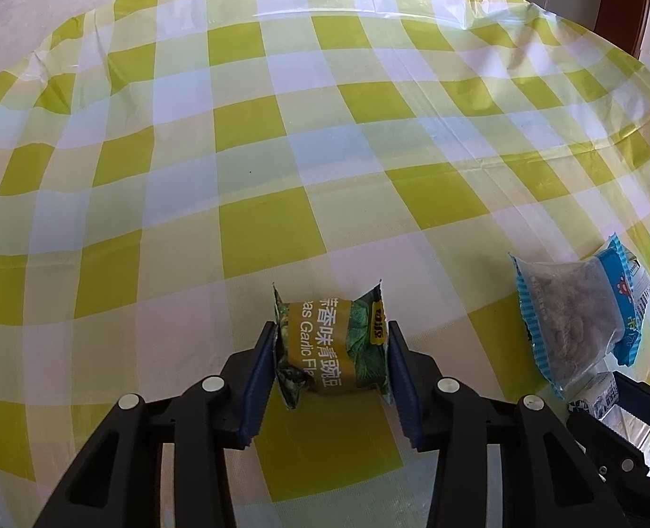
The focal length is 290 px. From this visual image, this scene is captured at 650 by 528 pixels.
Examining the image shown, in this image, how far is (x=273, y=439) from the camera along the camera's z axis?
105mm

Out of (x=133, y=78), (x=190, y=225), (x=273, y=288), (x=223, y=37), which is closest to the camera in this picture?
(x=273, y=288)

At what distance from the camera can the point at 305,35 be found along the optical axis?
0.234 meters

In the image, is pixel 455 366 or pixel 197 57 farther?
pixel 197 57

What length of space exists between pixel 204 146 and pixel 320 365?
0.615ft

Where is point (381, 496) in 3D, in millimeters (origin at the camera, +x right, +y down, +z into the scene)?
(22, 96, 90)

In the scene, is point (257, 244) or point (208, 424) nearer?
point (208, 424)

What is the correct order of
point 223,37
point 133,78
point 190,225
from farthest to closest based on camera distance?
point 223,37 → point 133,78 → point 190,225

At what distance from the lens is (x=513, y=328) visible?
0.127m

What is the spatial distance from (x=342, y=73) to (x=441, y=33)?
0.577 feet

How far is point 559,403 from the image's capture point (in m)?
0.101

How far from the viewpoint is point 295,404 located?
108 millimetres

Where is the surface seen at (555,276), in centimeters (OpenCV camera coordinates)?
(11.7, 0.7, 11.4)

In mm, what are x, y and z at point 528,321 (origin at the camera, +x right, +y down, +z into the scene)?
(98, 29, 114)

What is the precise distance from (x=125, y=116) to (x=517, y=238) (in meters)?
0.336

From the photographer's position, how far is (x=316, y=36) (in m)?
0.236

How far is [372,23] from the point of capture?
24.7 centimetres

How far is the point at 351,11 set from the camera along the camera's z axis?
0.240m

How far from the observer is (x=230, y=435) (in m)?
0.065

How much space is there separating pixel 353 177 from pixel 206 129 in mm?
131

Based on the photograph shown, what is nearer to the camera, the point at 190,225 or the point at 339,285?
the point at 339,285

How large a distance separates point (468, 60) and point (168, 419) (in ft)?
1.327

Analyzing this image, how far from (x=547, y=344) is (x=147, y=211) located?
0.815 ft
